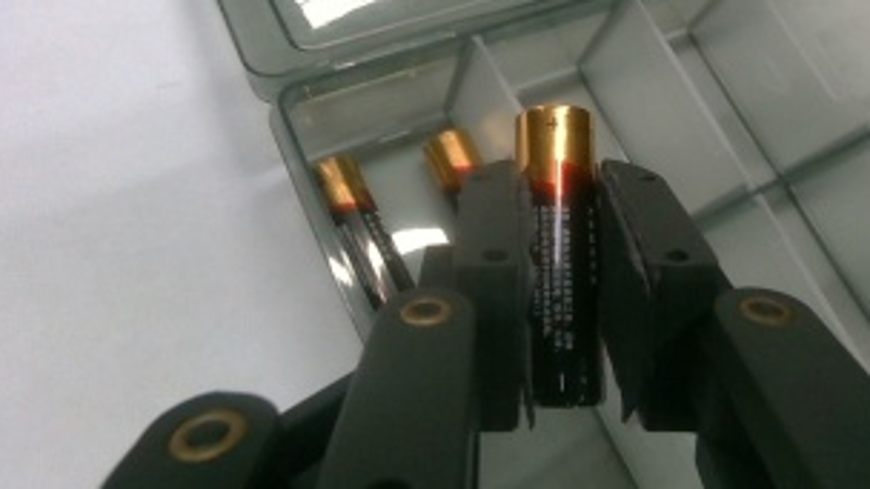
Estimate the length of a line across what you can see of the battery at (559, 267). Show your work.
Actual size ≈ 4.4 cm
Edge pixels: (553, 106), (566, 406)
Size in the image = √((566 - 553)² + (406 - 106)²) = 300 px
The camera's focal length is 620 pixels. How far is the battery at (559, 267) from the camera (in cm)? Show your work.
Depth = focal length · actual size / size in the image = 620 · 4.4 / 300 = 9.1 cm
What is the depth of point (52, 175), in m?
0.15
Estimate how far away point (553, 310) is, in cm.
9.1
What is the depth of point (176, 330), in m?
0.15
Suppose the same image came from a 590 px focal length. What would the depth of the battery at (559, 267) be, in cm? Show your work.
Depth = focal length · actual size / size in the image = 590 · 4.4 / 300 = 8.7 cm
